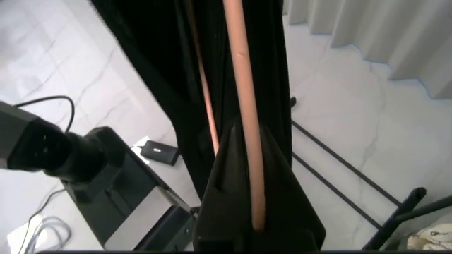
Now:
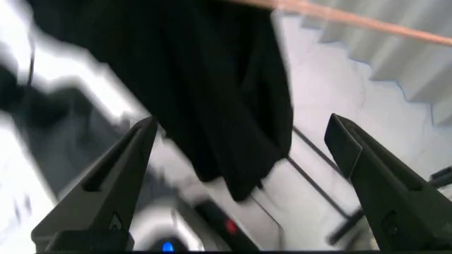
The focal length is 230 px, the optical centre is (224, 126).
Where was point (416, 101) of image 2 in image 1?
[442, 98]
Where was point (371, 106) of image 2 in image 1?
[393, 108]
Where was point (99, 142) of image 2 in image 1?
[133, 184]
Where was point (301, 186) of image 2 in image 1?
[327, 197]
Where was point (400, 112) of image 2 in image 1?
[425, 111]
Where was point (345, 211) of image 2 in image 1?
[376, 221]
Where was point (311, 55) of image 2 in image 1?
[324, 61]
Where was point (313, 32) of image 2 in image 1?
[324, 37]
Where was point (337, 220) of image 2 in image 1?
[371, 231]
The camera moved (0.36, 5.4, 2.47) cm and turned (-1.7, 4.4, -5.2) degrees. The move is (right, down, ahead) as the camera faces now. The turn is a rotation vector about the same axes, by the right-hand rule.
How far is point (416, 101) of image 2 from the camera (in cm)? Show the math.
In image 1: (442, 98)
Lens distortion: small
Without the rotation = (442, 98) rotated by (1.7, -4.4, 5.2) degrees = (413, 111)
Disparity in y = 111 - 101 = 10 px
Pixels from centre = 111 - 126 = -15 px
Depth = (focal length * move down - pixels from centre * move ahead) / disparity = (230 * 5.4 - (-15) * 2.47) / 10 = (1242 - (-37.05)) / 10 = 1279.05 / 10 = 127.9 cm
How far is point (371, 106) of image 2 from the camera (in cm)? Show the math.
In image 1: (393, 108)
Lens distortion: small
Without the rotation = (393, 108) rotated by (1.7, -4.4, 5.2) degrees = (369, 116)
Disparity in y = 116 - 106 = 10 px
Pixels from centre = 116 - 126 = -10 px
Depth = (focal length * move down - pixels from centre * move ahead) / disparity = (230 * 5.4 - (-10) * 2.47) / 10 = (1242 - (-24.7)) / 10 = 1266.7 / 10 = 126.7 cm
